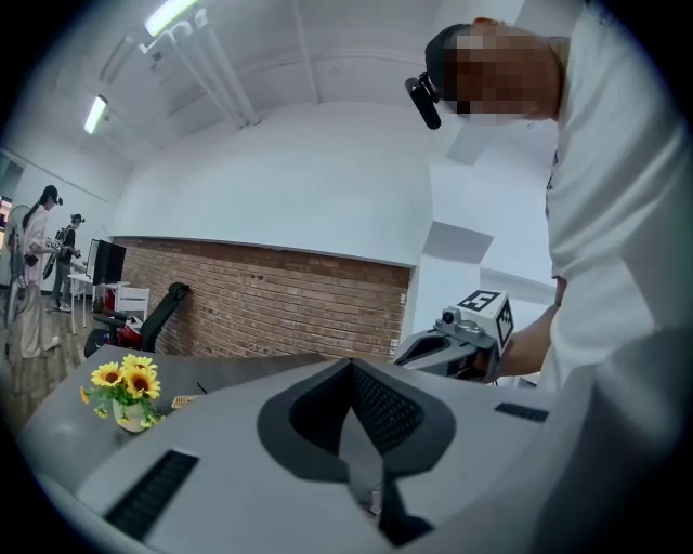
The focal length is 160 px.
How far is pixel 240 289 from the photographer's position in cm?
114.8

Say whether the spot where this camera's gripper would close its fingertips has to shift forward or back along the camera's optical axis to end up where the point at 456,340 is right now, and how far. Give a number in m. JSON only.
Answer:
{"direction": "forward", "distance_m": 0.081}

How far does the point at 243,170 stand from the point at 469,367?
1.79 meters

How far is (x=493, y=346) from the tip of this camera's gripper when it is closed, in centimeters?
18.2

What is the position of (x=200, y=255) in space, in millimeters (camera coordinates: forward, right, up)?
(1208, -1356, 205)

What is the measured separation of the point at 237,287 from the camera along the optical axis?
3.779ft

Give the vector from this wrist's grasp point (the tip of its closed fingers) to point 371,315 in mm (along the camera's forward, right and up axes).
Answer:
(967, 156, -200)

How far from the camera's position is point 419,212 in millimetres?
985

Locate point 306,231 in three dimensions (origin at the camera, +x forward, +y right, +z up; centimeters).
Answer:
(102.8, -26.5, 30.7)

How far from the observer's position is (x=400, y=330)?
1055 millimetres

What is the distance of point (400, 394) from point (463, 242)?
3.372 ft

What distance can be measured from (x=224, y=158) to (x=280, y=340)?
5.911 ft

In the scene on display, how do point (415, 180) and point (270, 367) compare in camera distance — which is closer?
point (270, 367)

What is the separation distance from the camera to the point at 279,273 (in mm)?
1145

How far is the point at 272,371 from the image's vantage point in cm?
68.3

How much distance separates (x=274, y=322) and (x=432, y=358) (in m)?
1.15

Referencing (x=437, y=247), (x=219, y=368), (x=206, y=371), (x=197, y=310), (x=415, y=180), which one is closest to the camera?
(x=206, y=371)

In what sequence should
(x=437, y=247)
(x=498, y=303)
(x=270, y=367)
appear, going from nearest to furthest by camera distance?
(x=498, y=303) → (x=270, y=367) → (x=437, y=247)

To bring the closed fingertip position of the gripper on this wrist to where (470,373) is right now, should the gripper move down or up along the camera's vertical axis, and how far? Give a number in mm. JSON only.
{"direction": "down", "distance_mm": 78}

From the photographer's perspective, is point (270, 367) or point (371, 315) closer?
point (270, 367)

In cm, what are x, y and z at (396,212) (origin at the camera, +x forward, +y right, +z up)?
(101.2, 32.5, 43.2)

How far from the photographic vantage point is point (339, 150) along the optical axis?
1099 mm

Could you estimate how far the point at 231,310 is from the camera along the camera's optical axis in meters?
1.13

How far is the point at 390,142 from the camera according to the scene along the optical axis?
1095mm

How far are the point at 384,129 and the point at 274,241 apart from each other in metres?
1.34

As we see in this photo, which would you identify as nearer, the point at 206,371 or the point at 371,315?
the point at 206,371

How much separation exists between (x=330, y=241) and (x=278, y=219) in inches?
16.31
